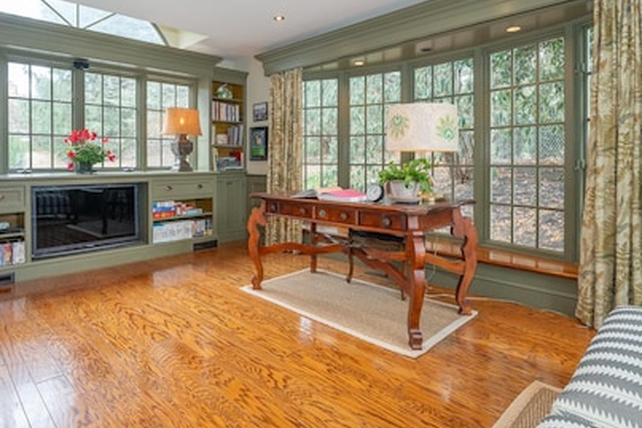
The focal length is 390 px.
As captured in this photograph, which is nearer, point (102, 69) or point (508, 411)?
point (508, 411)

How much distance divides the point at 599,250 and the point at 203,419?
2566mm

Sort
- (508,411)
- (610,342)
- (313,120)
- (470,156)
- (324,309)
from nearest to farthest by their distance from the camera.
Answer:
(610,342) → (508,411) → (324,309) → (470,156) → (313,120)

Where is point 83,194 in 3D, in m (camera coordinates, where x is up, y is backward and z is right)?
(0.20, -3.65, -2.42)

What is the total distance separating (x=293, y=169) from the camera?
179 inches

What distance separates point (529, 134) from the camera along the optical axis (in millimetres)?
3478

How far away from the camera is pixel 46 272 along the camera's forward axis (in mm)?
3398

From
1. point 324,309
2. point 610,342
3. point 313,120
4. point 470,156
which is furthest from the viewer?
point 313,120

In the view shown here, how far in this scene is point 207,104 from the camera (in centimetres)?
468

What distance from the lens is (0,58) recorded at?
124 inches

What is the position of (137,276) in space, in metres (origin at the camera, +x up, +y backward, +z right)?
(-0.58, -3.58, -1.76)

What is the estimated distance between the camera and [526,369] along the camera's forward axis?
2.32 m

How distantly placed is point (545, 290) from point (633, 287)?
507mm

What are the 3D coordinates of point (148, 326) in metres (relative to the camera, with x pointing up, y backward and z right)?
(-0.73, -2.52, -1.14)

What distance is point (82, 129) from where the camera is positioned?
3.76 metres

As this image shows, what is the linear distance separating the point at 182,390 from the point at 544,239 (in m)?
3.00

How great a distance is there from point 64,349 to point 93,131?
2.59 metres

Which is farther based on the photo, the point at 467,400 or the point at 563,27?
the point at 563,27

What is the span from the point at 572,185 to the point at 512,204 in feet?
1.57

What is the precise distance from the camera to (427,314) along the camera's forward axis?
2.99 m

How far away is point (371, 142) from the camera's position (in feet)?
14.0

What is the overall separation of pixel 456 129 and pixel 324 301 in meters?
1.56

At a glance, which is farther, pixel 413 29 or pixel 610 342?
pixel 413 29
